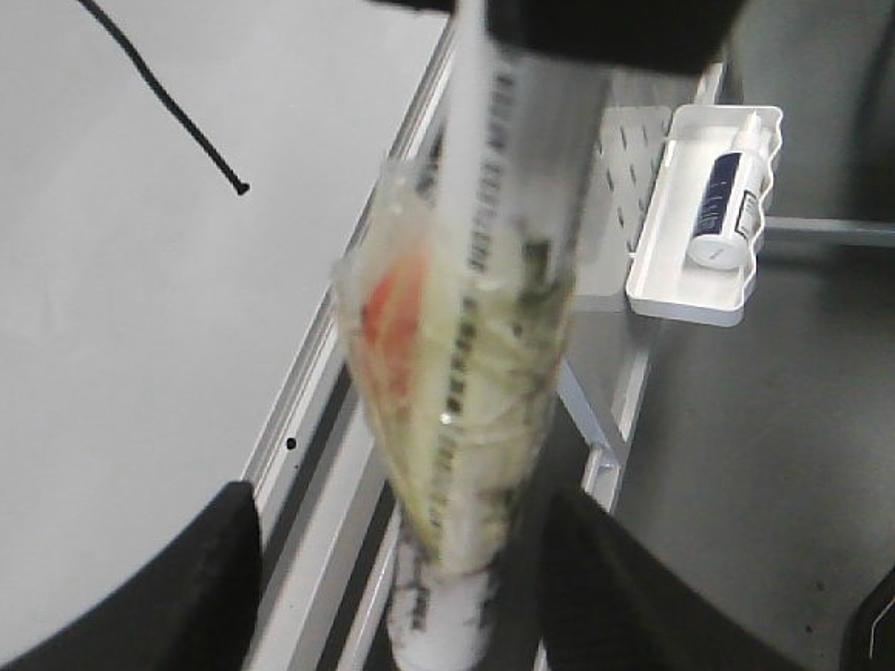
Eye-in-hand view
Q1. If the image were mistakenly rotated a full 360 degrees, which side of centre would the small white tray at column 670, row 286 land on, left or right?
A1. Right

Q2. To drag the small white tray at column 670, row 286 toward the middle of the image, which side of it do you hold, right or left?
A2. Left

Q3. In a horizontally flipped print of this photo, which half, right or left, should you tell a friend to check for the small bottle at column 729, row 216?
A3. Left

